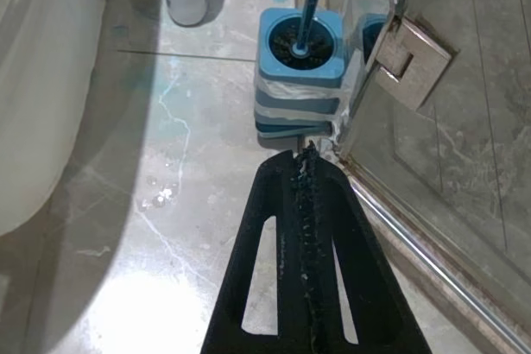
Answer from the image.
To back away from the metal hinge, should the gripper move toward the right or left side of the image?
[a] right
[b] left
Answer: [b]
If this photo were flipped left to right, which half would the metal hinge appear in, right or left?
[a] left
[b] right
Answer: [a]
